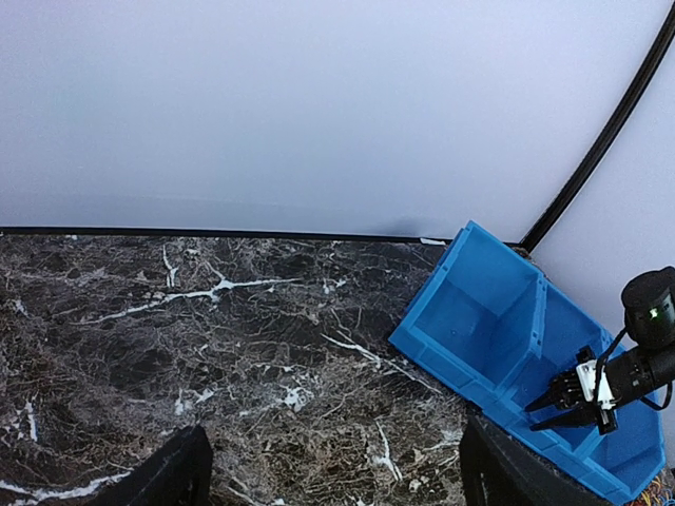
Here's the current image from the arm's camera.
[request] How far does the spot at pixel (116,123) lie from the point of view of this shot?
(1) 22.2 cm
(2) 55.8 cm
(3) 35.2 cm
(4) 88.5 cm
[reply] 3
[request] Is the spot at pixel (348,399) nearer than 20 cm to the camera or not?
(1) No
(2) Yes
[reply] 1
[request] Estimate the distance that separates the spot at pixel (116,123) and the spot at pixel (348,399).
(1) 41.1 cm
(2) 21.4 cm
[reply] 1
